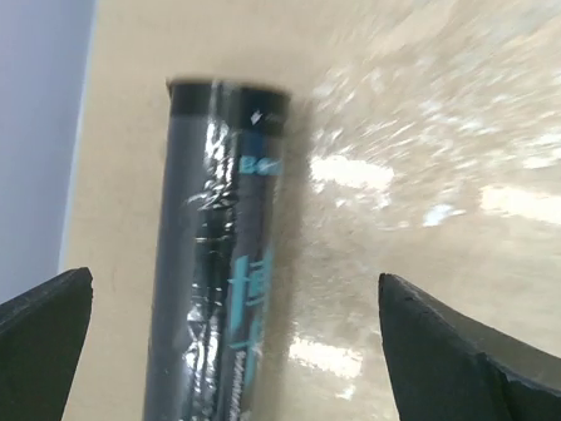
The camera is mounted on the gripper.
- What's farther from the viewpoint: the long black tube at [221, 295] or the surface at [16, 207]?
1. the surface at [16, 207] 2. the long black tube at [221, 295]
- 1
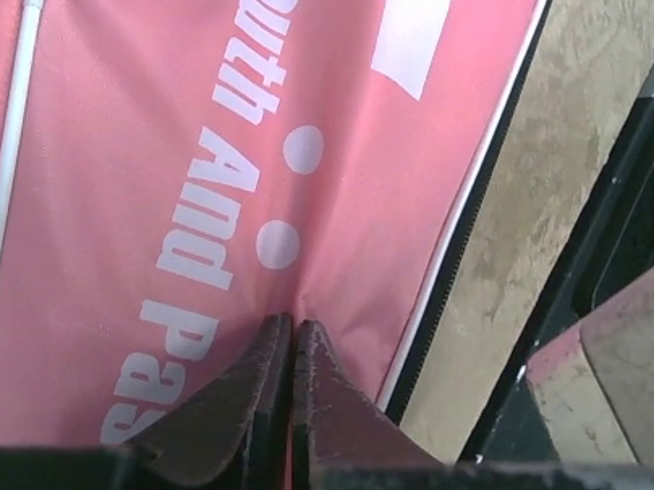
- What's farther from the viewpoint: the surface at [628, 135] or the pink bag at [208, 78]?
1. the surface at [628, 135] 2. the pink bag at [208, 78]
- 1
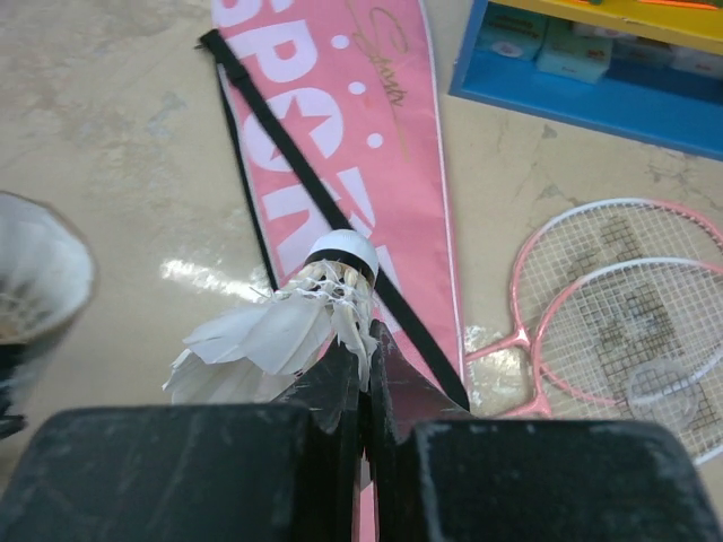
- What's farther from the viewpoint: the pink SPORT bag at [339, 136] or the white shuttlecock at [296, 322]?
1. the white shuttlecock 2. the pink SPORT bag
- 2
